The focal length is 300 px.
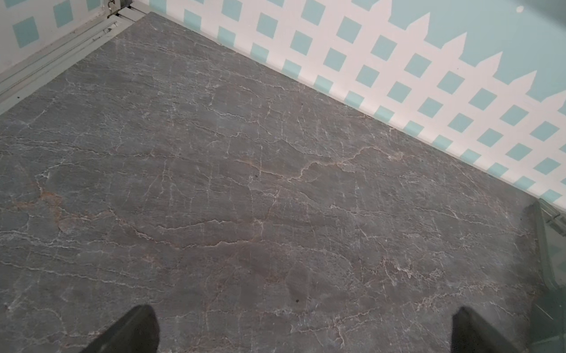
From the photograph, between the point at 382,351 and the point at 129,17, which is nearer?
the point at 382,351

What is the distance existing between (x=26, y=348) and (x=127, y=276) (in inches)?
2.59

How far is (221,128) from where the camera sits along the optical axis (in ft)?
1.205

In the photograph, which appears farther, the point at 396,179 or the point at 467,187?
the point at 467,187

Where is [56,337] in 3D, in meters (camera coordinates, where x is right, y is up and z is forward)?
(-0.152, -0.100, 0.217)

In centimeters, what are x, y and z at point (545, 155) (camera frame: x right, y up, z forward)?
(45.6, 3.4, 49.0)

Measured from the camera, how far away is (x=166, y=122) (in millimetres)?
346

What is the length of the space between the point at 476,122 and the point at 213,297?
480 millimetres

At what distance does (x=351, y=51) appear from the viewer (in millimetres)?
457

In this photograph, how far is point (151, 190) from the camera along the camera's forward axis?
29.4 cm

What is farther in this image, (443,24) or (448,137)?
(448,137)

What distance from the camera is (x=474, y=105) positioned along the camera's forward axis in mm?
464

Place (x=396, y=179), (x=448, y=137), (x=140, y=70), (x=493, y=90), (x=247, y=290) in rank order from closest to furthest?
(x=247, y=290) → (x=140, y=70) → (x=396, y=179) → (x=493, y=90) → (x=448, y=137)

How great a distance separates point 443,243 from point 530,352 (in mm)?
130

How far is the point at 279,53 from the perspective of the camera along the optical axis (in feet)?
1.605

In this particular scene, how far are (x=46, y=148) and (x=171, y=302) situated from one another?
0.180 m

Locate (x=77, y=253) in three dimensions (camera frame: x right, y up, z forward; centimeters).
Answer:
(-16.0, -5.6, 24.8)

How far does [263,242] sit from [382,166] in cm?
21.6

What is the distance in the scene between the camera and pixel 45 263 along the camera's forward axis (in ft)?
0.779

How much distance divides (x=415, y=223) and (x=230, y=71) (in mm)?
323

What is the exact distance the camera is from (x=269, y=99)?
426 mm

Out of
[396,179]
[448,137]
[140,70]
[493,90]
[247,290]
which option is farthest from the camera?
[448,137]

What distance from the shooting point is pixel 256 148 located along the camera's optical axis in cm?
36.6
